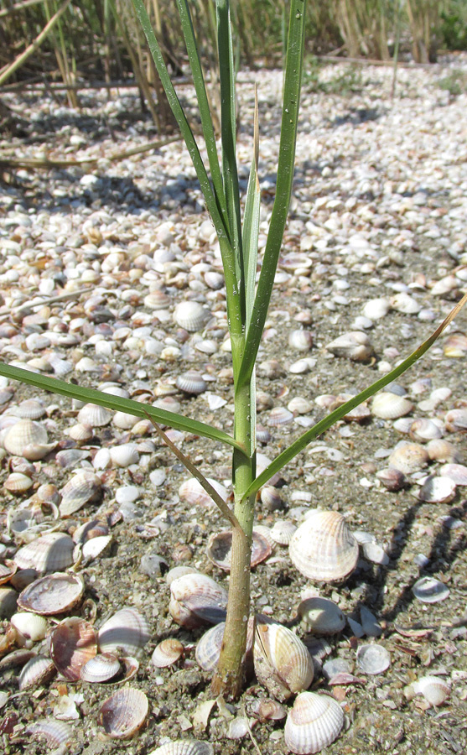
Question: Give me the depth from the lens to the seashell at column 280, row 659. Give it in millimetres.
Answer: Roughly 272 millimetres.

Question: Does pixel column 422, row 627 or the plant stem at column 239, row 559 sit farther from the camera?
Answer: Pixel column 422, row 627.

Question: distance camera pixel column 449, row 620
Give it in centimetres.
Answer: Roughly 30.4 centimetres.

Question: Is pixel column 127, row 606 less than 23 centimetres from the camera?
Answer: No.

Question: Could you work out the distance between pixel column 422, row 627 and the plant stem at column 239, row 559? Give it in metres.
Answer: Roughly 0.089 metres.

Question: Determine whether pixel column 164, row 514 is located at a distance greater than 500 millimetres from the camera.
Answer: No.

